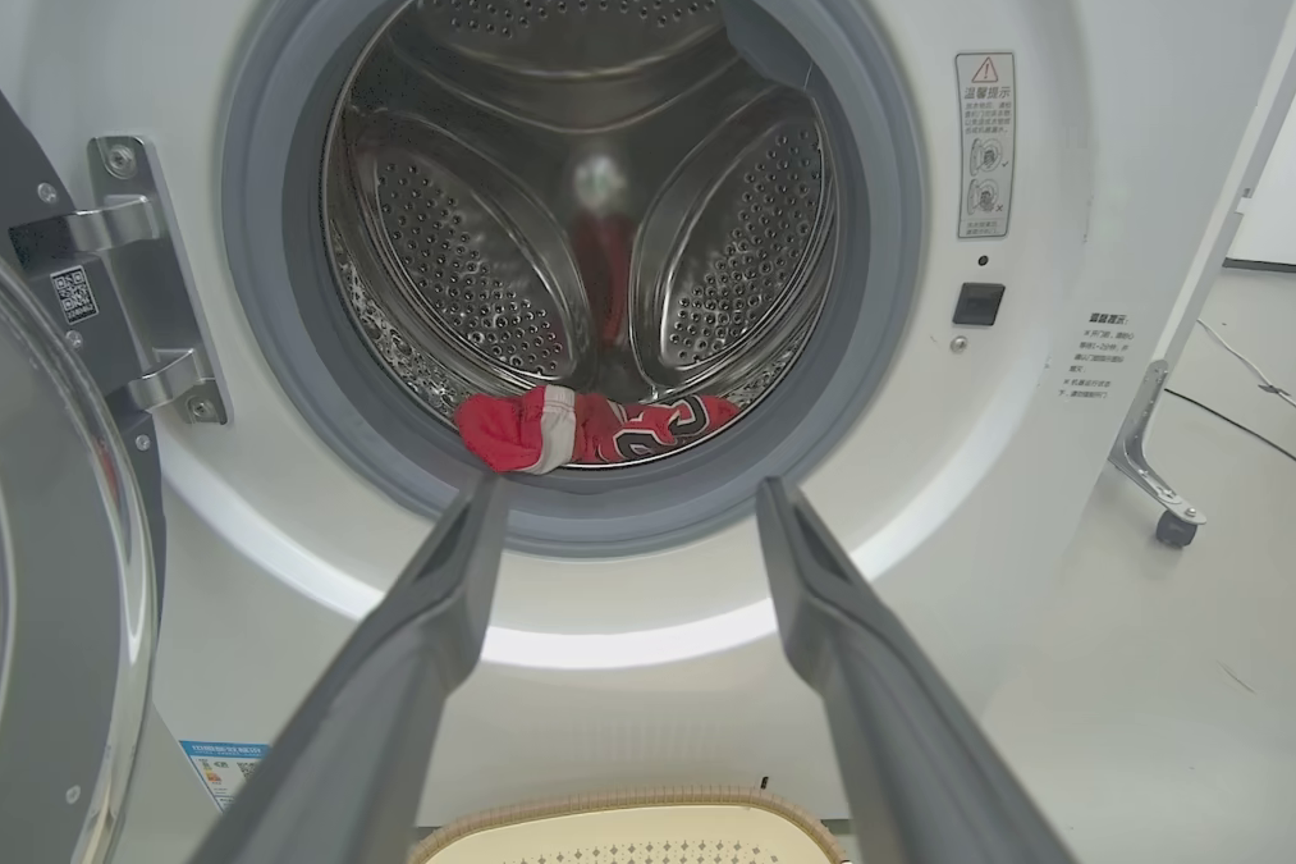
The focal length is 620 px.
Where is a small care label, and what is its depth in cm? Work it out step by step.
Position in the image: (987, 94)
Opposite edges: (985, 52), (988, 237)
Size in the image = sqrt((988 - 985)^2 + (237 - 52)^2) = 185 px
True size ≈ 8.0 cm
Distance = focal length * true size / size in the image = 620 * 8.0 / 185 = 26.8 cm
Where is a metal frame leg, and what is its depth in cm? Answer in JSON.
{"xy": [1181, 520], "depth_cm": 87.2}
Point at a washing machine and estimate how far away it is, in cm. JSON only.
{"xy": [230, 187], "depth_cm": 26.6}
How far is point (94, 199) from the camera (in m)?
0.259
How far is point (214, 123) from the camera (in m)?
0.256
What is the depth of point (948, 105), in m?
0.261
